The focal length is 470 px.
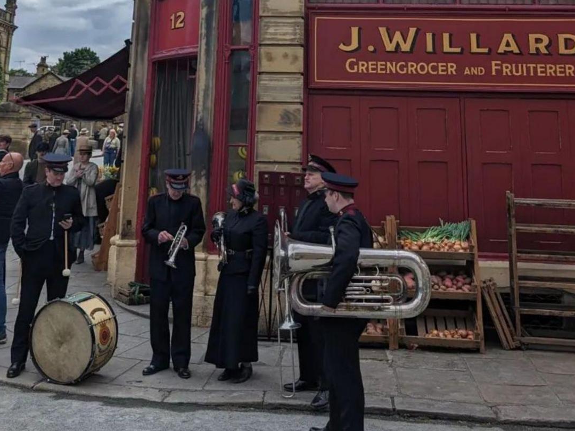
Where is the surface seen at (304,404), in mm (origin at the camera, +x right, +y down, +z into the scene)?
(156, 1770, 4371)

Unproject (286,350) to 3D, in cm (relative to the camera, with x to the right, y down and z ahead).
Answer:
(-2, 172, 593)

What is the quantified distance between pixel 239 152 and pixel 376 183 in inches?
83.6

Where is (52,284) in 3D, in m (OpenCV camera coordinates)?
(-2.60, 0.76, 5.09)

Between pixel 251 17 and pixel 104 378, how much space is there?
5542mm

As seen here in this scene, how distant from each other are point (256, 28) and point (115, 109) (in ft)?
17.3

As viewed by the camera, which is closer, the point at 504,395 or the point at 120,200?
the point at 504,395

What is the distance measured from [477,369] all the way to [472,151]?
3205mm

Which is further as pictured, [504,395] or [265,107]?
[265,107]

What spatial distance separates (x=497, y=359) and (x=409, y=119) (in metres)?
3.55

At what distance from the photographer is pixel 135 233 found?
26.8ft

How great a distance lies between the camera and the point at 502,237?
6833mm

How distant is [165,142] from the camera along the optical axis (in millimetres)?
8263

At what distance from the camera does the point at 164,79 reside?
27.2 feet

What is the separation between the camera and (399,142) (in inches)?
278

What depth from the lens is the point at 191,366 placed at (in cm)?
529

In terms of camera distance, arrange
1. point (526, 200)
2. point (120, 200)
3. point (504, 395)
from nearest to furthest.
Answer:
point (504, 395), point (526, 200), point (120, 200)

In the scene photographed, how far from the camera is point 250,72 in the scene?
7170 mm

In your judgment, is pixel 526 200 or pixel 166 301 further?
pixel 526 200

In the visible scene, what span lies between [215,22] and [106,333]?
16.3ft

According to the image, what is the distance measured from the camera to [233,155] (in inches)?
282

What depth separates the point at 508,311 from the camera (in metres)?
6.68

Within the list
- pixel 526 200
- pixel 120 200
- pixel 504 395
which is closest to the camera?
pixel 504 395
